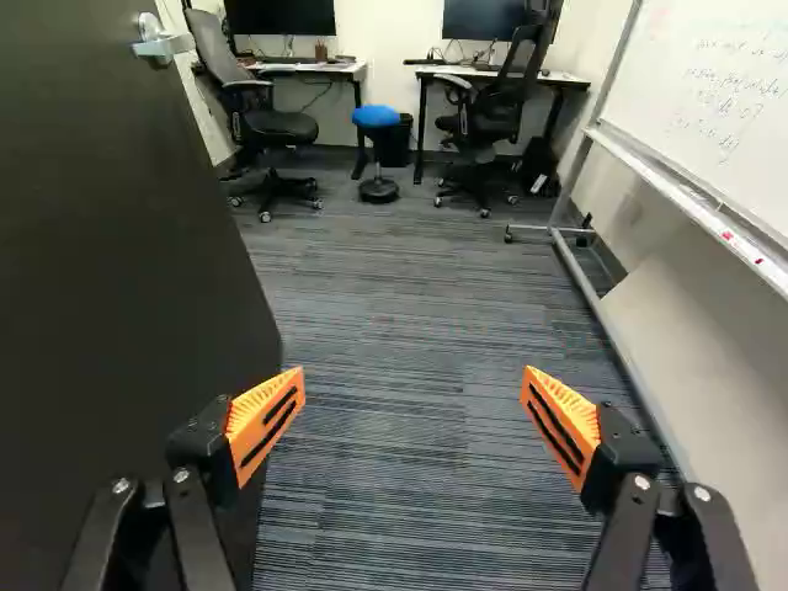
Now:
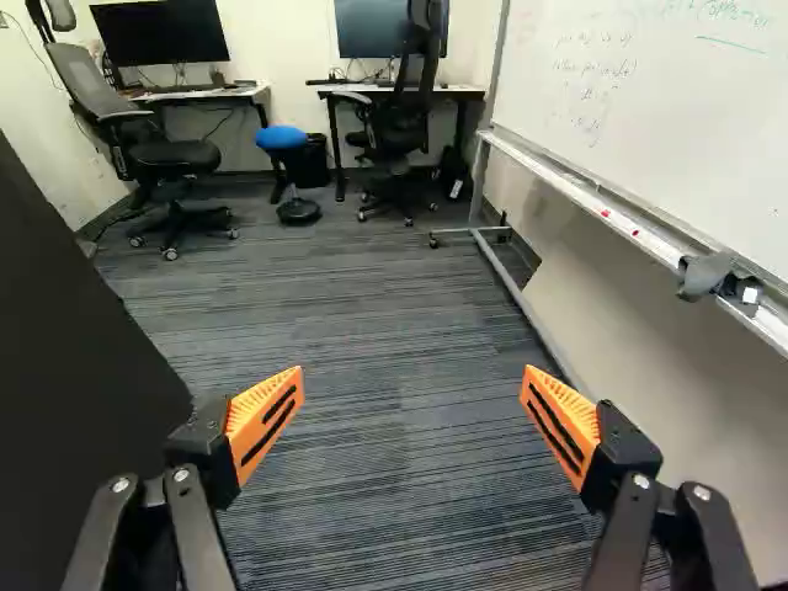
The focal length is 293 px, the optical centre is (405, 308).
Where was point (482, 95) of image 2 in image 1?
[585, 87]
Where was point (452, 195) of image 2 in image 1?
[533, 189]
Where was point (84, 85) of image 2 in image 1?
[210, 51]
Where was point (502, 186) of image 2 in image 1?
[593, 187]
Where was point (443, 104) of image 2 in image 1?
[541, 92]
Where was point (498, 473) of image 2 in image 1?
[553, 472]
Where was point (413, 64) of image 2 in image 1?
[521, 50]
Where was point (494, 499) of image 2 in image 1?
[548, 497]
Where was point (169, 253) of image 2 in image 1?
[264, 215]
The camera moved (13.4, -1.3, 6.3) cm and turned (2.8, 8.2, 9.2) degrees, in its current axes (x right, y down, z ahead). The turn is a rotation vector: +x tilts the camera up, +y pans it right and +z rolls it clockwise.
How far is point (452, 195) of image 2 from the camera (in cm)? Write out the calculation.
Same point in image 1: (533, 189)
Lens distortion: small
Corrected for the turn = (533, 189) rotated by (-2.8, -8.2, -9.2) degrees = (466, 196)
Disparity in x = 466 − 452 = 14 px
Pixels from centre = 466 − 405 = 61 px
Depth = (focal length × move right − pixels from centre × move ahead) / disparity = (293 × 13.4 − 61 × 6.3) / 14 = (3926.2 − 384.3) / 14 = 3541.9 / 14 = 253.0 cm
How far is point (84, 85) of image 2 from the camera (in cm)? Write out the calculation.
Same point in image 1: (210, 51)
Lens distortion: too large to triangulate
Depth ≈ 142.7 cm
